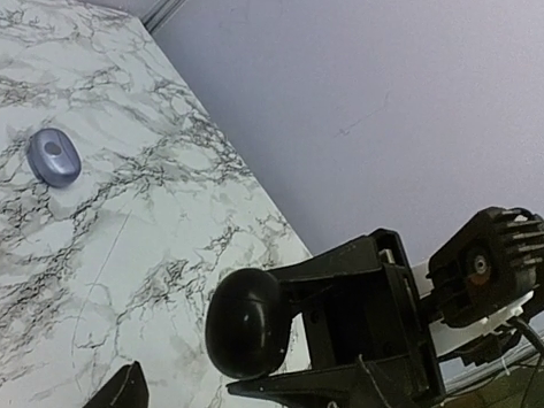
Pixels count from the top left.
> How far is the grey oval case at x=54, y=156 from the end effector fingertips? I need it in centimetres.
approx. 31.6 cm
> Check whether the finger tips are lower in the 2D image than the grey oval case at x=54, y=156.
yes
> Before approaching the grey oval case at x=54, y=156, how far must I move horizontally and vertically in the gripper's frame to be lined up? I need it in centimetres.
left by 18.3 cm, then down by 3.2 cm
